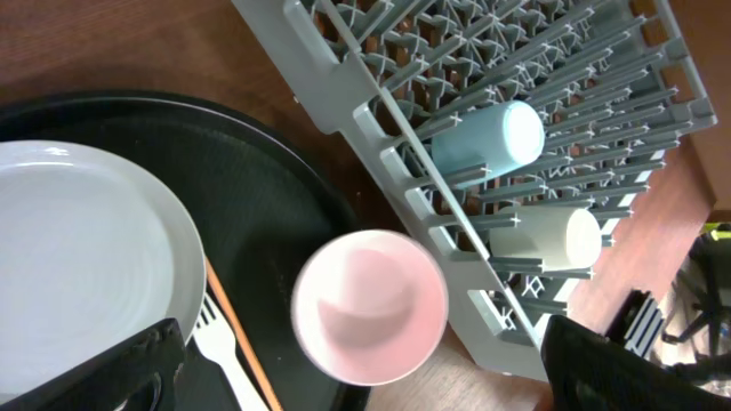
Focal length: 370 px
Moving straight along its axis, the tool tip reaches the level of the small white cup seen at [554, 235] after 228 millimetres.
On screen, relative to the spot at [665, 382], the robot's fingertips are higher.
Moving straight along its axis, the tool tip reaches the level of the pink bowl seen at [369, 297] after 172 millimetres.
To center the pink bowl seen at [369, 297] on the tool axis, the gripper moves 3 millimetres right and 130 millimetres down.
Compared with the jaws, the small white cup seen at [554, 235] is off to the right.
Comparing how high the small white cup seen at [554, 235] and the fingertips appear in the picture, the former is higher.
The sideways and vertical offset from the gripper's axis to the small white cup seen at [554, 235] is 176 millimetres right and 104 millimetres down.
